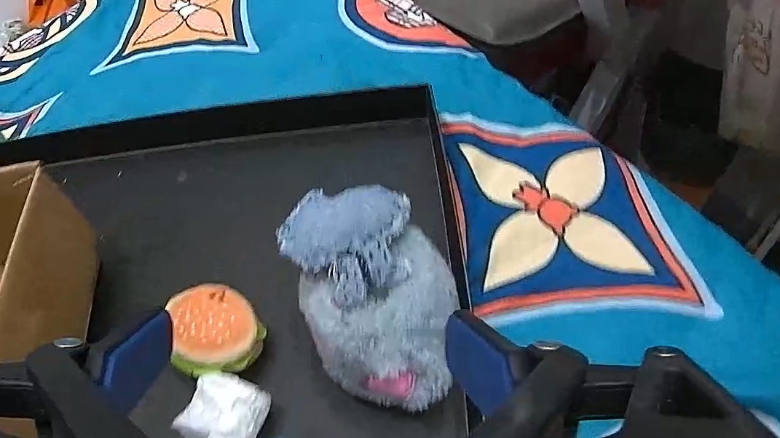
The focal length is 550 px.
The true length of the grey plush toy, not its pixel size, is 10.5 cm.
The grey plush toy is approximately 6.7 cm in width.
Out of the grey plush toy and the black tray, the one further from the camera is the black tray.
